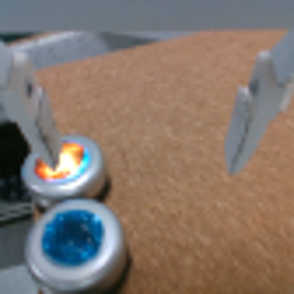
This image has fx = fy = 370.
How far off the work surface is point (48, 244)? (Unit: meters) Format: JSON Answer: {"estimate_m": 0.044}
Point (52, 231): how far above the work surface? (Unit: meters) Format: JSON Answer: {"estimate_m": 0.044}
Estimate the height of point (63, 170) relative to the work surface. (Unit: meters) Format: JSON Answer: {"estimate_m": 0.041}
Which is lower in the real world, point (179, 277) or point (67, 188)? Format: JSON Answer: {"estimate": "point (179, 277)"}
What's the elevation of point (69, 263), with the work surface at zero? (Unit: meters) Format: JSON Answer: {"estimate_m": 0.041}
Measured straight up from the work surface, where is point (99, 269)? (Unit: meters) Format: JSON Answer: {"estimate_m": 0.036}
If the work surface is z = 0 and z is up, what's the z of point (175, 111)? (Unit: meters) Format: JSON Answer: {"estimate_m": 0.000}
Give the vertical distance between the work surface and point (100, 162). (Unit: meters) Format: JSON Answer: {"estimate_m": 0.034}
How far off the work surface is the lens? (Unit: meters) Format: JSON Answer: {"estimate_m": 0.258}
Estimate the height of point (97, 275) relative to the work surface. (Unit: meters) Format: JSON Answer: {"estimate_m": 0.035}
